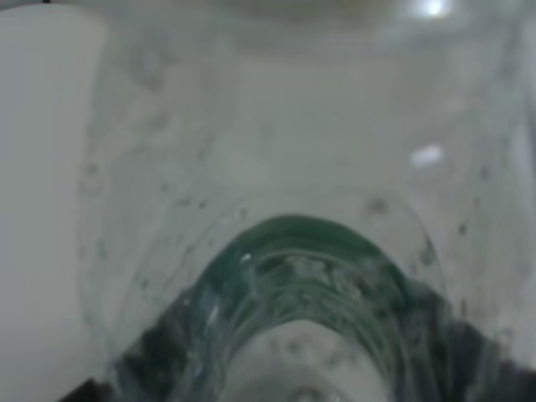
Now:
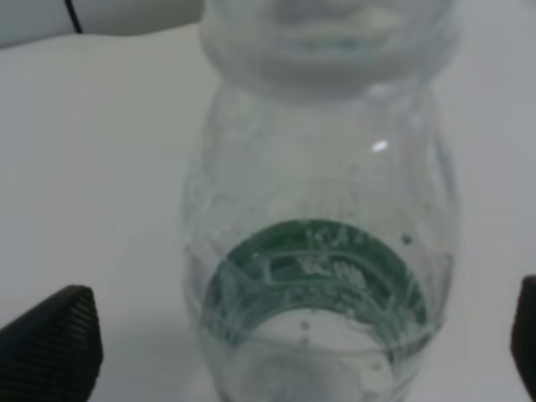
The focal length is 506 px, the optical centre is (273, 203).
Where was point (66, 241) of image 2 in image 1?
[20, 232]
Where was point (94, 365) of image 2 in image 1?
on the gripper
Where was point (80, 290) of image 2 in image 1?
on the gripper
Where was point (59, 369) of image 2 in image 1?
on the gripper
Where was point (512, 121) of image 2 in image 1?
out of view
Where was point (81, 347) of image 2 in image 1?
on the gripper
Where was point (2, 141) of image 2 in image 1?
out of view
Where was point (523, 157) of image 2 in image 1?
out of view
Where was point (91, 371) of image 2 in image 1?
on the gripper
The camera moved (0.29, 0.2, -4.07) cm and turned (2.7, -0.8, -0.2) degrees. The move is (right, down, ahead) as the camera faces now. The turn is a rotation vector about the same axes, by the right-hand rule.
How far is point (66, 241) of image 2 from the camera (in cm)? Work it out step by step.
Same point in image 1: (20, 232)
Lens distortion: small
With the camera's turn undone = (20, 232) rotated by (-2.7, 0.8, 0.2) degrees = (28, 255)
Shift in x = 28 - 66 = -38 px
Pixels from centre = 28 - 273 = -245 px
Depth = (focal length · move right - pixels from centre · move ahead) / shift = (506 · 0.29 - (-245) · (-4.07)) / (-38) = (146.74 - 997.15) / (-38) = -850.41 / (-38) = 22.4 cm
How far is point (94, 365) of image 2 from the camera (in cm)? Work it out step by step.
Same point in image 1: it moves with the camera, so can't triangulate
Depth by eye ≈ 12.5 cm
